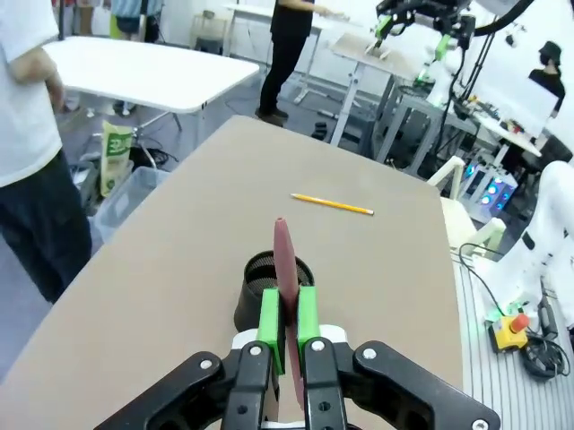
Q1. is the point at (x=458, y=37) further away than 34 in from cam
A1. No.

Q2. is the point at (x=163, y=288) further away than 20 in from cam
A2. No.

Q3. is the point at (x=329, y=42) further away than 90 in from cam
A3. Yes.

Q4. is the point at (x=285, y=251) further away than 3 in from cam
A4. Yes.

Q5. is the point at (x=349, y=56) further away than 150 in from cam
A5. No.

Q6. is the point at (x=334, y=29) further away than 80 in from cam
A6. Yes.

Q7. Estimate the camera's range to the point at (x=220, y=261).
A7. Close to 19.4 in.

